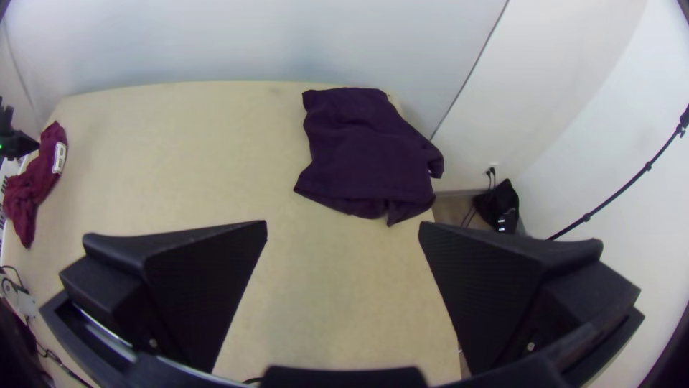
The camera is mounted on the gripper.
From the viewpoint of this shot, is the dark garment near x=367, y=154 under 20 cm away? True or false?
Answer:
false
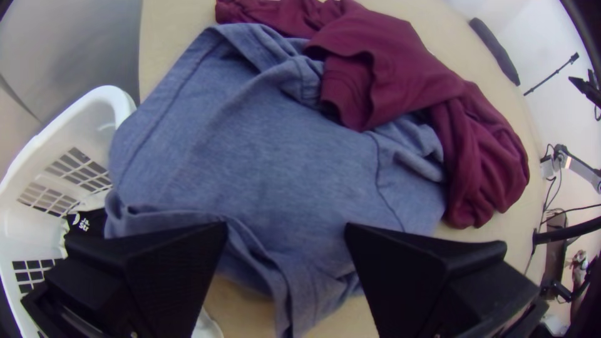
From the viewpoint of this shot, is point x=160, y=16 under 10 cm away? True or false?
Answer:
false
